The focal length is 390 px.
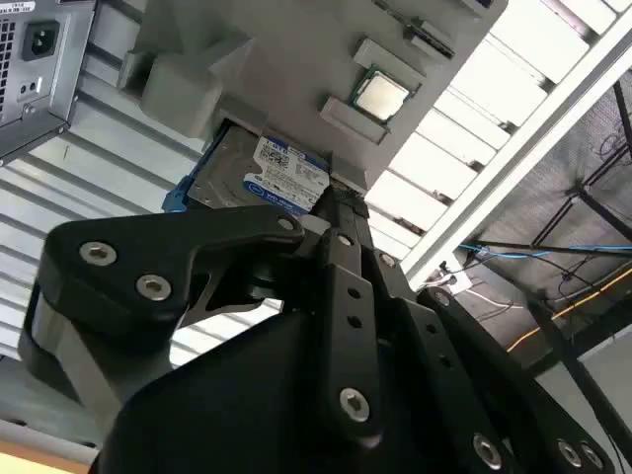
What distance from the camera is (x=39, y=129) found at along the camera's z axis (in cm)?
29.6

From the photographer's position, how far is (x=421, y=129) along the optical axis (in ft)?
1.072

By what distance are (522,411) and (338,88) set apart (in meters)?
0.263

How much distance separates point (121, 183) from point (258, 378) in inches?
13.55

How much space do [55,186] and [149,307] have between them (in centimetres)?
37.1

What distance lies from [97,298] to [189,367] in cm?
2.0

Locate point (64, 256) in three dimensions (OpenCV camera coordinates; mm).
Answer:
(-44, 4, 68)

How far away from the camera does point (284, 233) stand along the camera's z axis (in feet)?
0.348

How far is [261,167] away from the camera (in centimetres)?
25.3

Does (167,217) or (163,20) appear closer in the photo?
(167,217)

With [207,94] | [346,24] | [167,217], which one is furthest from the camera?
[346,24]

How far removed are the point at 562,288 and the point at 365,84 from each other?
1488 mm

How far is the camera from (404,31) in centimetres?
27.5

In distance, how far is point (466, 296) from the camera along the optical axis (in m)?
1.467

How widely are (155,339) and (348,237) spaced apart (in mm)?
70

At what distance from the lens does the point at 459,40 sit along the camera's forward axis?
280mm

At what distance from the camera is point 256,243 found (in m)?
0.099

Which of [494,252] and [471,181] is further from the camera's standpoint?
[494,252]

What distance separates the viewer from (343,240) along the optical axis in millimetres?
123

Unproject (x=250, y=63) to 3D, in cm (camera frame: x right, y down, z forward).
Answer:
(-4.8, -12.9, 29.3)

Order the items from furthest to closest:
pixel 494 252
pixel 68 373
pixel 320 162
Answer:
pixel 494 252 → pixel 320 162 → pixel 68 373

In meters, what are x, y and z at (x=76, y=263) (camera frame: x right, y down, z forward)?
(-0.042, 0.005, 0.068)

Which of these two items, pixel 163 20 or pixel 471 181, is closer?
pixel 163 20
